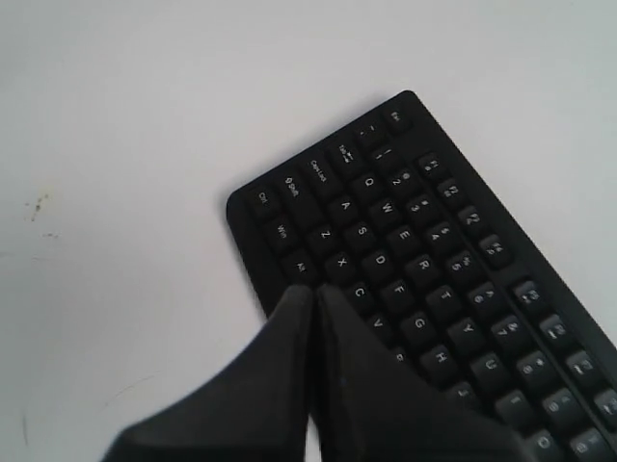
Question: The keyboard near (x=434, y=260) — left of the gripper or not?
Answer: No

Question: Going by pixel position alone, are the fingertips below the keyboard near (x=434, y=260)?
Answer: Yes

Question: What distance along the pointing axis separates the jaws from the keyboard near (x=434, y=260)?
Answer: 5.2 inches

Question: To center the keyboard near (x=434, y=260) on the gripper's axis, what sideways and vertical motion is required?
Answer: Right 2.7 inches; down 1.7 inches

